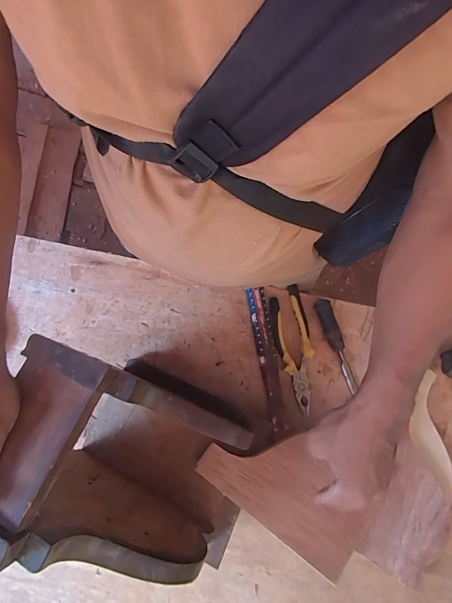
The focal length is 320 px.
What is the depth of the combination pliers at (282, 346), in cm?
55.9
